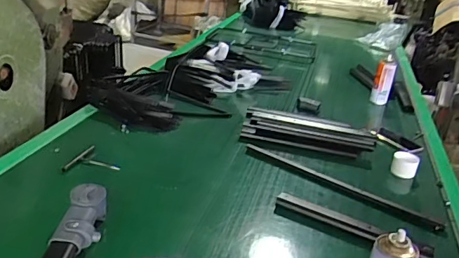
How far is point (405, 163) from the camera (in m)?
1.238
